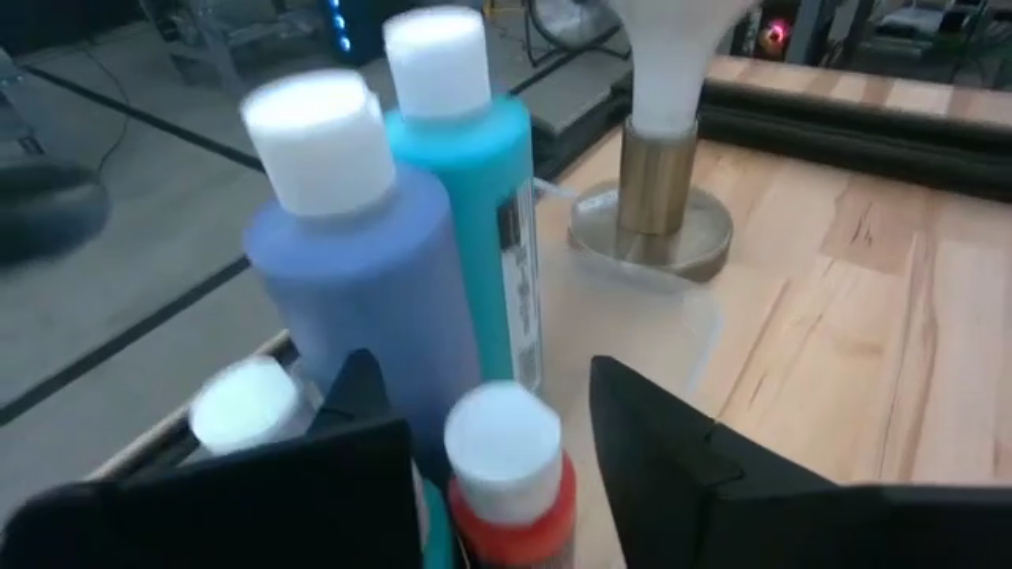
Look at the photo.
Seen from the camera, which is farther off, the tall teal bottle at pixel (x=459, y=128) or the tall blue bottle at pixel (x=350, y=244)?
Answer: the tall teal bottle
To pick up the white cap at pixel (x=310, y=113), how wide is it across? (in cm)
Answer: approx. 2.5 centimetres
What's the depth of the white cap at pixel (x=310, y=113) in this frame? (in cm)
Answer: approx. 9.8 centimetres
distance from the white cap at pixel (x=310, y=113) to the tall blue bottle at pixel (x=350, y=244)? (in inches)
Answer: approx. 1.1 inches
